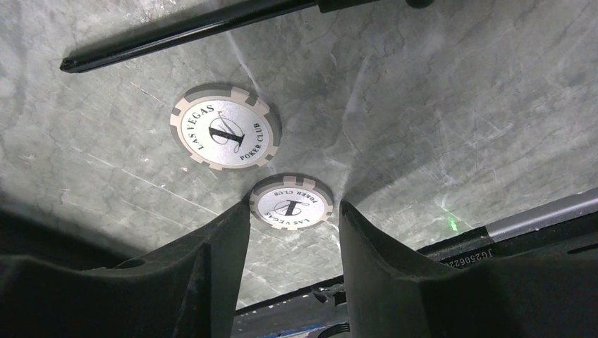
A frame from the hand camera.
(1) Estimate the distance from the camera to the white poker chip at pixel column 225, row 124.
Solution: Somewhere near 10.9 cm.
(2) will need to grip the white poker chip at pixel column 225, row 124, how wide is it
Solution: Close to 3.9 cm.
